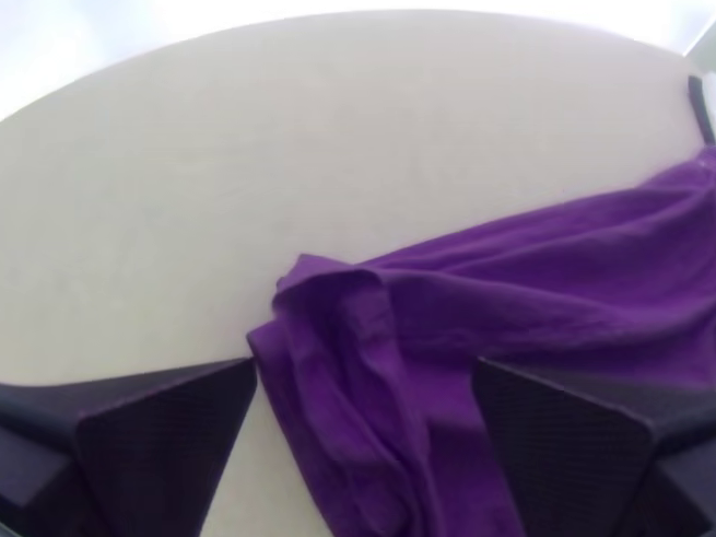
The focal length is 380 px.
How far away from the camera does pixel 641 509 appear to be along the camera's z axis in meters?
0.04

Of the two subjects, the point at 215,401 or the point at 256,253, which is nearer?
the point at 215,401

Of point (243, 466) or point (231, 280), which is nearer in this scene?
point (243, 466)

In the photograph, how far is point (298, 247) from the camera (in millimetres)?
199

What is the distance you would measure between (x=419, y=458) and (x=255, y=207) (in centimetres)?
15.4

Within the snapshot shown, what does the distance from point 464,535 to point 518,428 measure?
3.86 inches

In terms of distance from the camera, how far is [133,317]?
174mm

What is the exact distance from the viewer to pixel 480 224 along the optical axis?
0.22m

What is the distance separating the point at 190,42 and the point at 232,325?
243 millimetres

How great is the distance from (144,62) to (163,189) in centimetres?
14.1

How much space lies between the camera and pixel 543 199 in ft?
0.77

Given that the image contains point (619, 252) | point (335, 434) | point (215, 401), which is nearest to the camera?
point (215, 401)

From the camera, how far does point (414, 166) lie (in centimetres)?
22.9

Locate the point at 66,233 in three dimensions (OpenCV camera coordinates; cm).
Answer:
(-18.3, -2.2, 18.3)

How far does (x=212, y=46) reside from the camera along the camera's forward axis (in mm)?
252

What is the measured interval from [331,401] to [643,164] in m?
0.35

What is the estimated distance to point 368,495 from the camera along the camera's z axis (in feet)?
0.46

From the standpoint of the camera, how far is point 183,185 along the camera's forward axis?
204 millimetres

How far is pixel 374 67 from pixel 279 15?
109 mm

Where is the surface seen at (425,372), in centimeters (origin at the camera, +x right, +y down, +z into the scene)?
(2.8, 4.3, 15.0)

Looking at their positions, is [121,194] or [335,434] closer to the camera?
[335,434]

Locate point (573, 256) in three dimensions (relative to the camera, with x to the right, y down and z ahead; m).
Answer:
(0.110, -0.006, 0.171)

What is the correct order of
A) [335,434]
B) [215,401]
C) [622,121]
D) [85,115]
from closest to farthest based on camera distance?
[215,401], [335,434], [85,115], [622,121]
